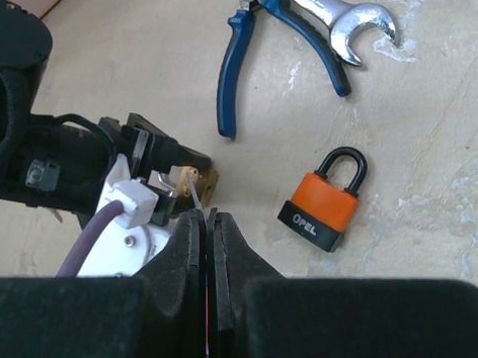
Ignore everything else; how wide is the orange-and-black padlock at (x=318, y=210)? (Unit: cm) -> 4.1 cm
What's the depth of the orange-and-black padlock at (x=318, y=210) in this frame? (Unit: cm) -> 30.8 cm
How long is the orange-and-black padlock at (x=318, y=210) in reality? (Unit: cm) -> 7.2 cm
